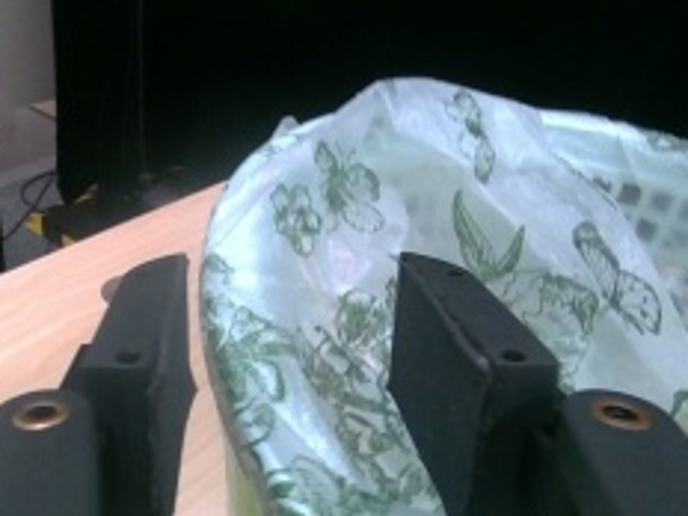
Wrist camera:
Q1. Kindly provide the distance between the surface at x=440, y=309 and the surface at x=10, y=289. No need to be exact.
A1. approximately 48 cm

Q2. Kindly provide the distance between the surface at x=588, y=72 and the surface at x=66, y=60. No need to be exact.
A2. approximately 109 cm

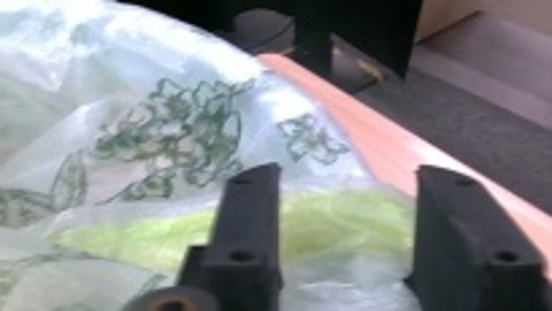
Q3. Kindly provide the distance between the surface at x=128, y=63 and the surface at x=488, y=36. No need to be exact.
A3. approximately 211 cm

Q4. Kindly provide the distance between the surface at x=250, y=4 and the surface at x=442, y=25. No need to be exact.
A4. approximately 70 cm

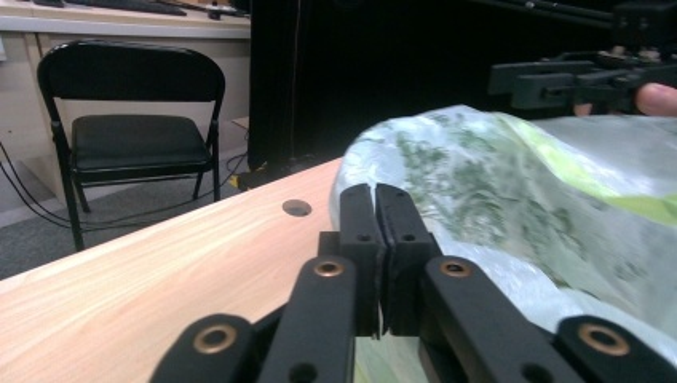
Q5. Kindly provide the distance between the surface at x=407, y=319 and the surface at x=508, y=181. No need to be exact.
A5. approximately 14 cm

Q6. Kindly provide the distance between the surface at x=35, y=23 and the surface at x=355, y=45. No need to be exact.
A6. approximately 111 cm

